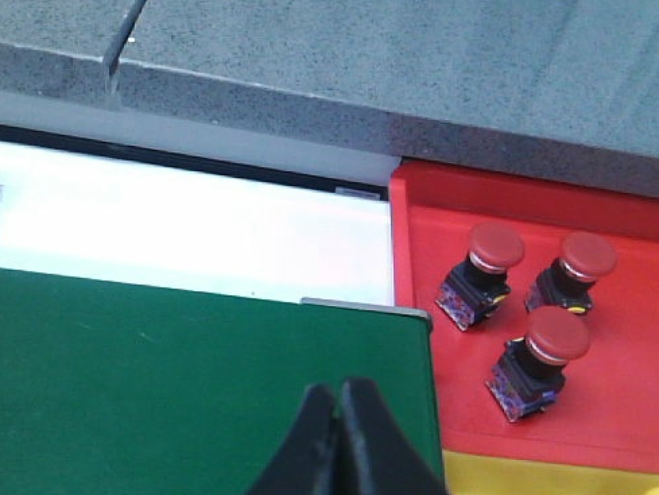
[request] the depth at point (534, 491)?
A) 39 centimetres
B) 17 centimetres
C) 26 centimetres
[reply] A)
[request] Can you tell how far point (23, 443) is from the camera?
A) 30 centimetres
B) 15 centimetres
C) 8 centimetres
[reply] A)
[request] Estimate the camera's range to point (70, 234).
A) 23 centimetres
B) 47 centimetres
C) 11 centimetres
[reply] B)
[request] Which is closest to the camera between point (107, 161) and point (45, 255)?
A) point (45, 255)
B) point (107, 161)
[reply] A)
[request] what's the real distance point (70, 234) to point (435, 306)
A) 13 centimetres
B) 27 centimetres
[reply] B)
